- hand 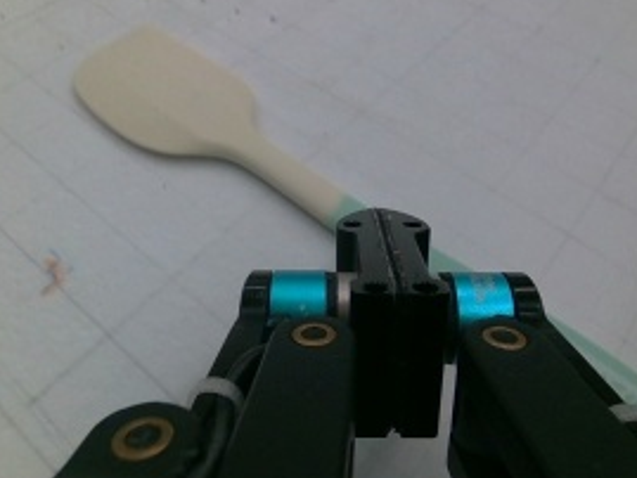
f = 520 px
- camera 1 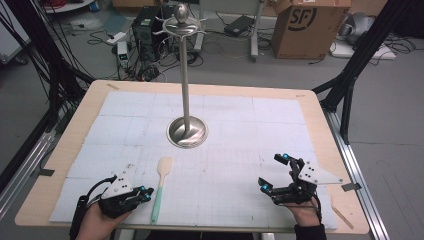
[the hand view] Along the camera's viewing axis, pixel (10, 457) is 10.6 centimeters out.
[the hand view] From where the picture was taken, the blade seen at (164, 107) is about 16.4 centimeters away.
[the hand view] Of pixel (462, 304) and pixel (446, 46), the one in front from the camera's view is pixel (462, 304).
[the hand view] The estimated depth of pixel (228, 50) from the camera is 18.1 centimeters.
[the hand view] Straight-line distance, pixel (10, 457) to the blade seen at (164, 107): 10.5 centimeters.
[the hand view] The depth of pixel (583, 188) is 15.0 centimeters.
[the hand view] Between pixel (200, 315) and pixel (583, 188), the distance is 11.5 centimeters.
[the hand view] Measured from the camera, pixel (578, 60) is 18.3 centimeters away.
